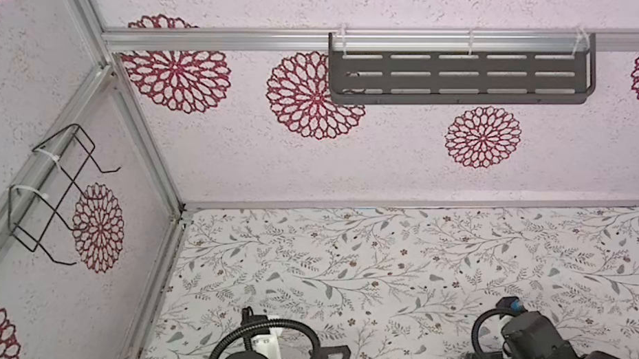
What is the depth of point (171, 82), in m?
1.024
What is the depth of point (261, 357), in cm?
60.9
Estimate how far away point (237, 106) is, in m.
1.074
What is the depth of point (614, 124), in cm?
112.0
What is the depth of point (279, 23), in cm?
94.1
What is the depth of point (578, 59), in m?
0.955
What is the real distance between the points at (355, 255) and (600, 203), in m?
0.621
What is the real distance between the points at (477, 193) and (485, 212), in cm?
7.1
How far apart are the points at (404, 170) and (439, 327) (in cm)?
40.4
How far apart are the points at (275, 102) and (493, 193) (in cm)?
55.9
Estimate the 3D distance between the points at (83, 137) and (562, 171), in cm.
98.8
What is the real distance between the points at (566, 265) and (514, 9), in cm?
53.0
